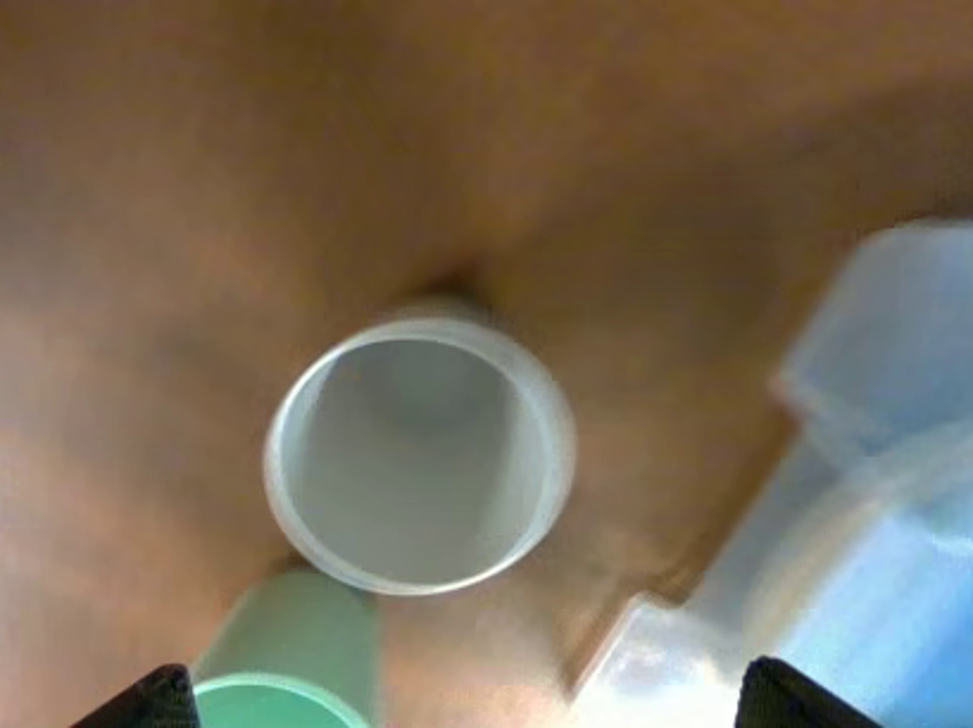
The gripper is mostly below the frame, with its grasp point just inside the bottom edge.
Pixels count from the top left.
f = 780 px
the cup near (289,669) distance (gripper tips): 0.154 metres
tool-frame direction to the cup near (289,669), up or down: down
